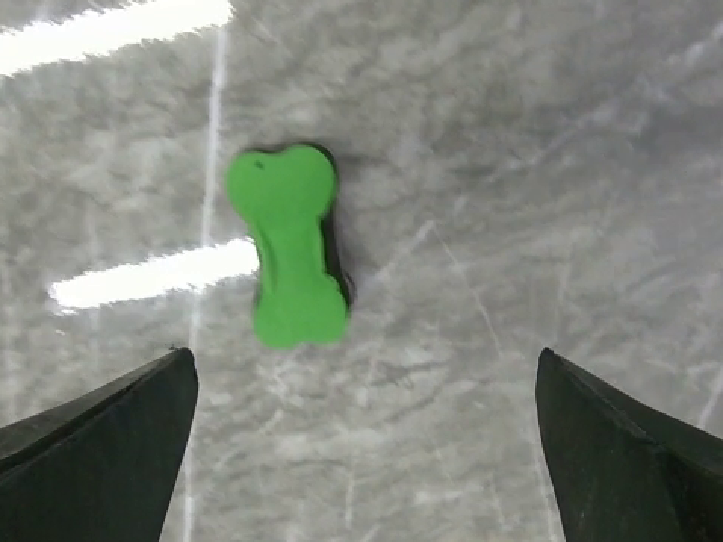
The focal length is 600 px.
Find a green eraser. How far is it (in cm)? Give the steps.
Position in the image: (279, 191)
Edge pixels: (277, 151), (299, 342)
Size in pixels = sqrt((299 - 277)**2 + (342 - 151)**2) = 192 px
Physical size ~ 7.0 cm
Depth = focal length * physical size / size in pixels = 600 * 7.0 / 192 = 21.9 cm
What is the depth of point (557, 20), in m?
0.200
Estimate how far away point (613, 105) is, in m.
0.212
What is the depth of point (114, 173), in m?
0.215
